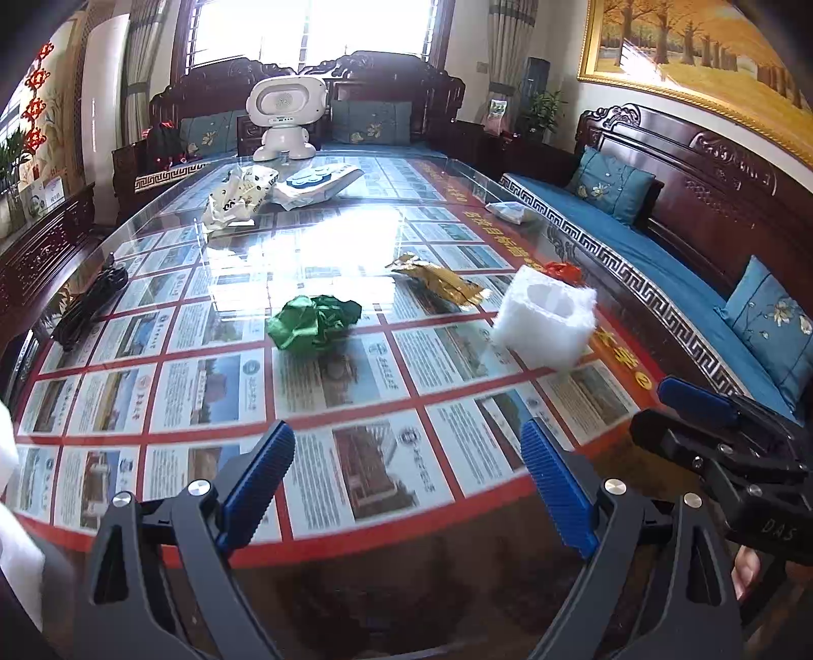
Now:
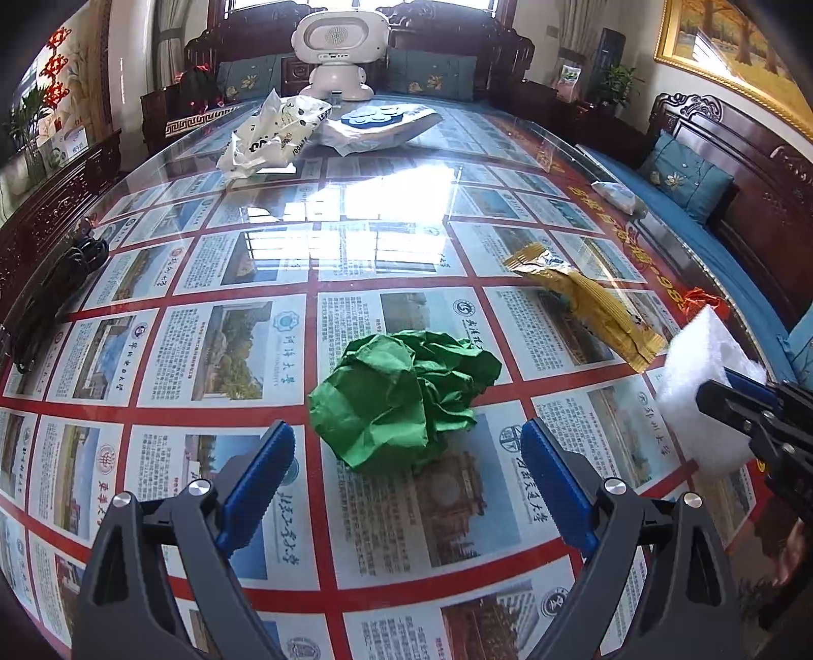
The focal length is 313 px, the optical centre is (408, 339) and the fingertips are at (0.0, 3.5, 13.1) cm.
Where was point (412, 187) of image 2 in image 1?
[335, 230]
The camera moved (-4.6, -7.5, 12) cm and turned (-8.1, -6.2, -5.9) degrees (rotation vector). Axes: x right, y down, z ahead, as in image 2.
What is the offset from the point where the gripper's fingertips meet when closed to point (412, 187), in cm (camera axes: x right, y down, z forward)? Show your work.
Match in image 1: (335, 230)
Lens distortion: too large to triangulate
Estimated depth ≈ 28.5 cm
Right of the camera ≈ 0.4 cm
Down from the camera ≈ -15.1 cm
Offset = (right, down, depth) - fingertips = (0.4, -15.1, 28.5) - (0.0, 3.5, 13.1) = (0.4, -18.6, 15.4) cm
Would the fingertips close on that exact spot? no
